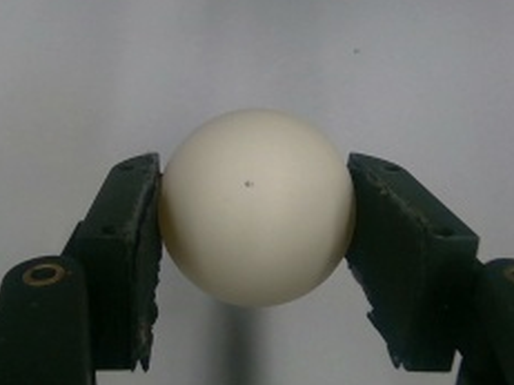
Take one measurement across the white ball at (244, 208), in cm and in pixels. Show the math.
Actual size ≈ 3.2 cm
Edges: (161, 208), (352, 208)
Size in pixels = 352 − 161 = 191 px
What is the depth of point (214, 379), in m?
0.135
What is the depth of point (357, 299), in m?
0.142
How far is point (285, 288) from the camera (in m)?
0.075
